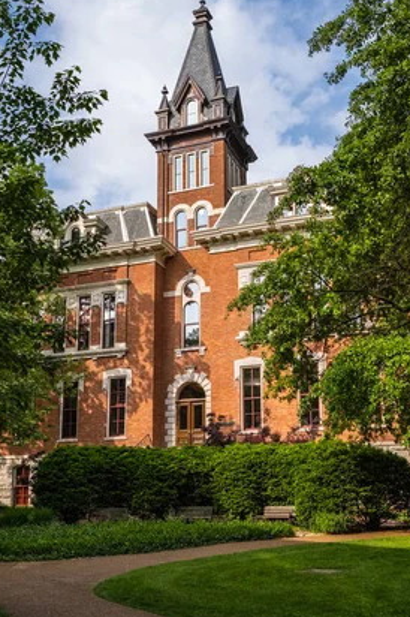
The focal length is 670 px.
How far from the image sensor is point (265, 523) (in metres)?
17.5

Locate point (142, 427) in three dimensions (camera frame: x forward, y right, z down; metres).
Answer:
(28.87, -2.68, 5.15)

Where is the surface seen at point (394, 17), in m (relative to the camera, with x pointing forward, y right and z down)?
(9.77, 2.68, -4.11)

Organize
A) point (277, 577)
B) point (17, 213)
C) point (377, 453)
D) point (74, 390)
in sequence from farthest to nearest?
point (74, 390), point (377, 453), point (277, 577), point (17, 213)

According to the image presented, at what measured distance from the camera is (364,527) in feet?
57.7

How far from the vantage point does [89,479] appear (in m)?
20.4

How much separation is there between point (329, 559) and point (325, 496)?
5920 mm

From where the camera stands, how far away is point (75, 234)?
28.9ft

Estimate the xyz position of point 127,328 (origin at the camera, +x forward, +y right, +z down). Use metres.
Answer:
(30.33, -3.47, 0.92)

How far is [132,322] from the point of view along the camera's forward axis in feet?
99.4

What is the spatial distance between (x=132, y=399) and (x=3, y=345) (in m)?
22.4

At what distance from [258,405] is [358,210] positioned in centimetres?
1775

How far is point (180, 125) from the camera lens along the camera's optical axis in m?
33.8

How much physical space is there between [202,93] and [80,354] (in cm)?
1417

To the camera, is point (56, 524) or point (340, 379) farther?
point (56, 524)

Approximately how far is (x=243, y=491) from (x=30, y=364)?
13305mm

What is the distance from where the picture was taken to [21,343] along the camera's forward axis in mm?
8655

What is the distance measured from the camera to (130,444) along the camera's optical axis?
1131 inches

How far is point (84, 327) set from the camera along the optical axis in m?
31.7

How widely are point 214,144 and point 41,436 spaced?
16.5 metres

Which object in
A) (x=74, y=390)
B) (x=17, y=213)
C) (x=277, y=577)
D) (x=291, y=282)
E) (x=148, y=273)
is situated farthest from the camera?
(x=148, y=273)

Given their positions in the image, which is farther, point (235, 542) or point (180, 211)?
point (180, 211)
